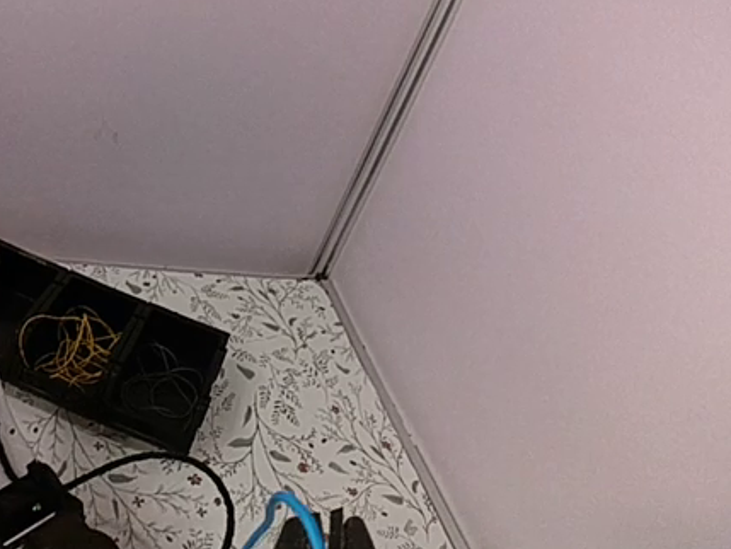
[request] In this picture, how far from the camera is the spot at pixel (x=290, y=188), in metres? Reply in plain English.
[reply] The estimated depth of the spot at pixel (x=290, y=188) from the camera is 0.999 metres.
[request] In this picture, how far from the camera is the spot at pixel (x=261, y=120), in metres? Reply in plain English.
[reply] The estimated depth of the spot at pixel (x=261, y=120) from the camera is 0.887 metres.
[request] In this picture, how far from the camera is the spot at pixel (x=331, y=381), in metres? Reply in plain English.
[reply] The estimated depth of the spot at pixel (x=331, y=381) from the camera is 0.896 metres.
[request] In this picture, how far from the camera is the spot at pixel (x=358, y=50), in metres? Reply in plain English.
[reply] The estimated depth of the spot at pixel (x=358, y=50) from the camera is 0.867 metres.
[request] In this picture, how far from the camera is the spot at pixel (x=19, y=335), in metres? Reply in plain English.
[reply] The estimated depth of the spot at pixel (x=19, y=335) from the camera is 0.621 metres.
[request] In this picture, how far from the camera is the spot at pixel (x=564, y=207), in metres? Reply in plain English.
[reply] The estimated depth of the spot at pixel (x=564, y=207) from the camera is 0.676 metres.
